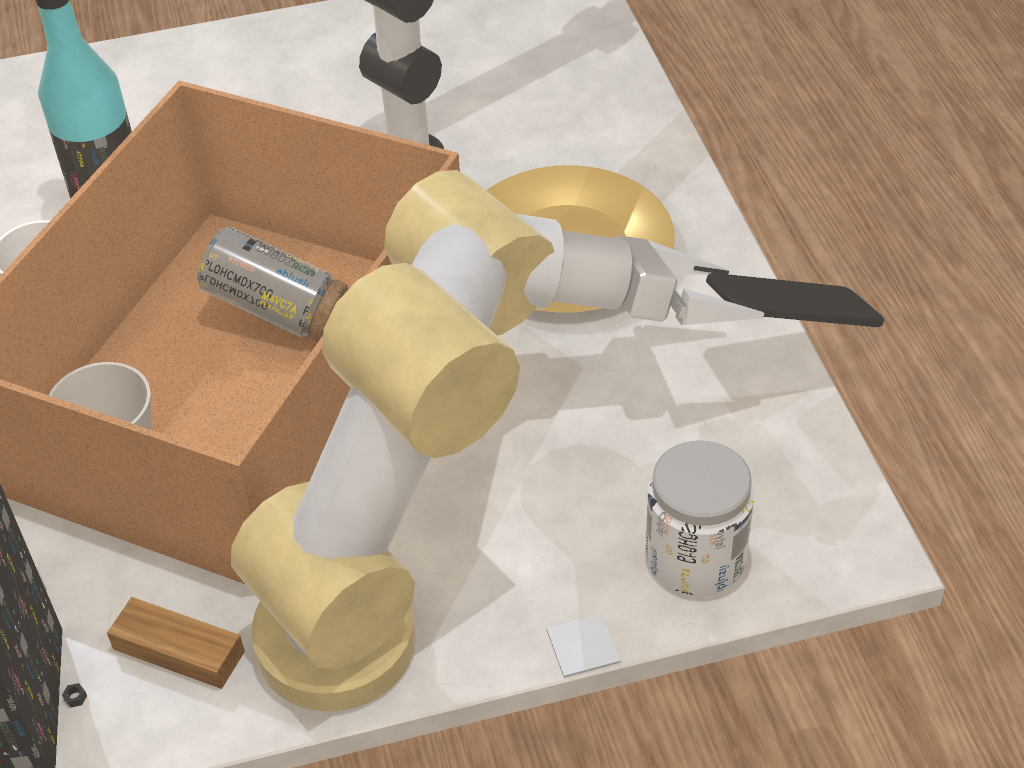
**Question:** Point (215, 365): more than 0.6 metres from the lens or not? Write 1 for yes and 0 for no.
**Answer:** 1

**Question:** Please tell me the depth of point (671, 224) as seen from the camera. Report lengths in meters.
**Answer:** Roughly 1.64 metres

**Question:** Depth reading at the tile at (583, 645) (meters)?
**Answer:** Roughly 1.33 metres

